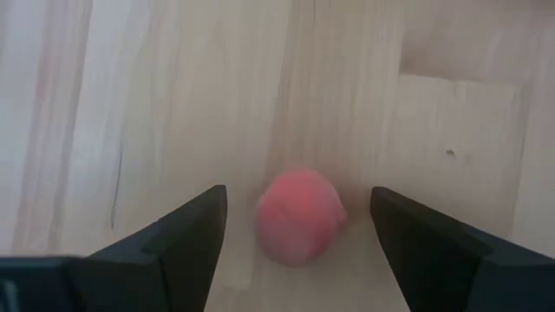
the pink round fruit @ 301,216 fingertip range: 0.8 in
